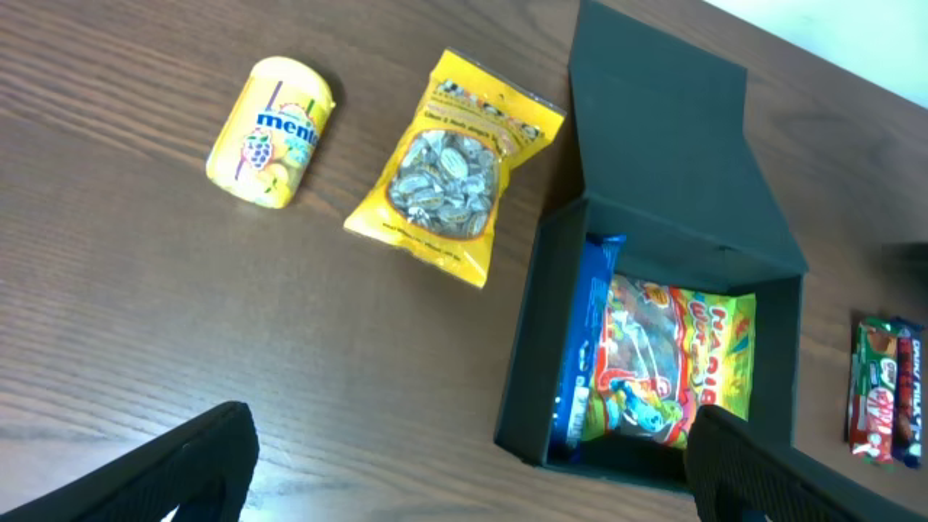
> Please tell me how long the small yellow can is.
10 centimetres
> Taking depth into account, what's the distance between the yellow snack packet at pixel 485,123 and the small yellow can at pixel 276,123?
15 centimetres
